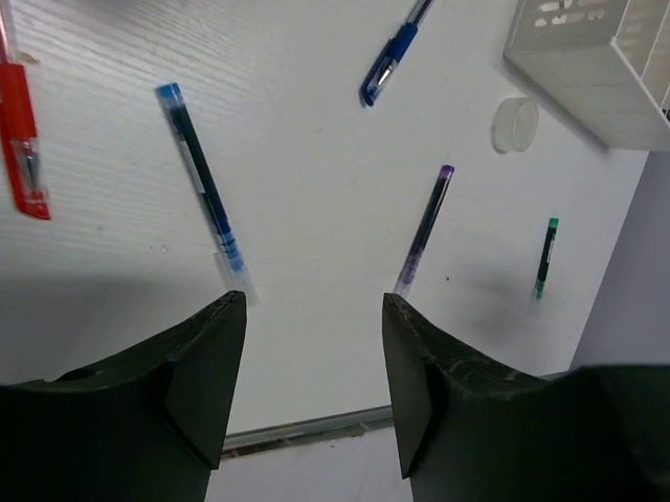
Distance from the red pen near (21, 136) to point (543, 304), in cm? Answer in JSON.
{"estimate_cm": 62.8}
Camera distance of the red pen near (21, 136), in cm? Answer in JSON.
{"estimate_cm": 17.4}
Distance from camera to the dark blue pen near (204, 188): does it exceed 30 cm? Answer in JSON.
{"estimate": false}
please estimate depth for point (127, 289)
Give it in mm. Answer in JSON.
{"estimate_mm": 226}
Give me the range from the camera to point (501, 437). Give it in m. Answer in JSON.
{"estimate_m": 0.051}
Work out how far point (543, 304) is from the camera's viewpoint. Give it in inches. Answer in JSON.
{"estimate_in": 23.5}
